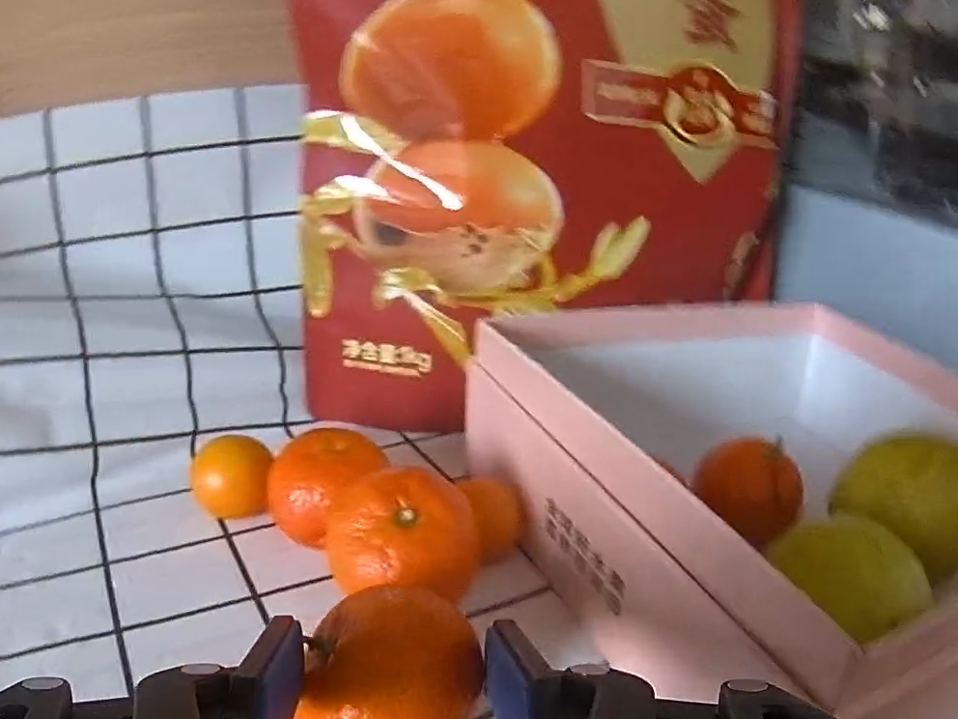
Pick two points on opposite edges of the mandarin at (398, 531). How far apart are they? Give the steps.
True span: about 4.5 cm
Opposite edges: (329, 526), (479, 537)
Apparent span = sqrt((479 - 329)^2 + (537 - 526)^2) = 150 px
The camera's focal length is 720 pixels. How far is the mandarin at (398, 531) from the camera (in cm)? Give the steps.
Distance from the camera = focal length * true span / apparent span = 720 * 4.5 / 150 = 21.6 cm
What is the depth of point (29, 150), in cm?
28.8
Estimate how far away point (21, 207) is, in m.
0.30
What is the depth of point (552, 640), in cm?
21.7
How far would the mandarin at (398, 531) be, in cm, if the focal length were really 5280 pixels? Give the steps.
Distance from the camera = focal length * true span / apparent span = 5280 * 4.5 / 150 = 158.4 cm
